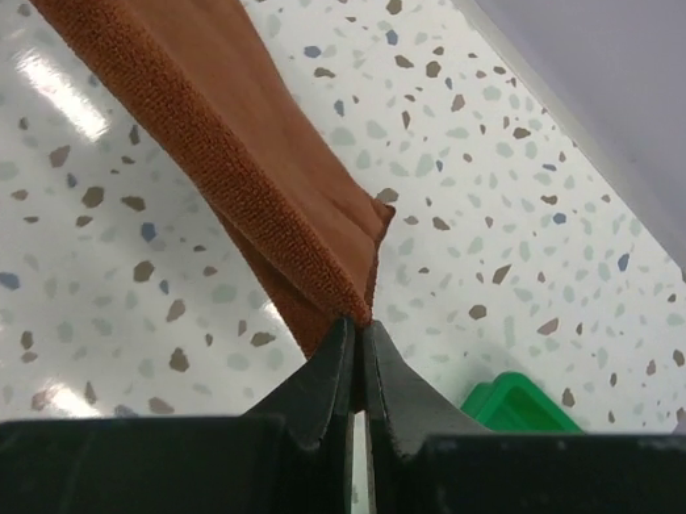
distance camera the spot at pixel column 179, row 460
Measure in meters. Answer in JSON.
=> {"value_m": 0.032}
distance camera the spot at pixel column 434, row 150
Measure in meters. Answer in JSON.
=> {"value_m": 0.497}
distance camera the spot at pixel column 79, row 159
Measure in meters. Answer in JSON.
=> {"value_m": 0.421}
distance camera the spot at pixel column 356, row 62
Measure in meters. Answer in JSON.
=> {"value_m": 0.488}
distance camera the spot at pixel column 635, row 305
Measure in meters. Answer in JSON.
=> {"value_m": 0.534}
distance camera the spot at pixel column 409, row 129
Measure in meters. Answer in JSON.
=> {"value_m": 0.493}
what depth is the spot at pixel column 632, row 321 at
Measure in meters. Answer in JSON.
=> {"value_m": 0.531}
Judging from the image, how far is the spot at pixel column 356, row 62 from the spot at pixel column 632, row 321 in meters? Answer in JSON.
=> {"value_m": 0.389}
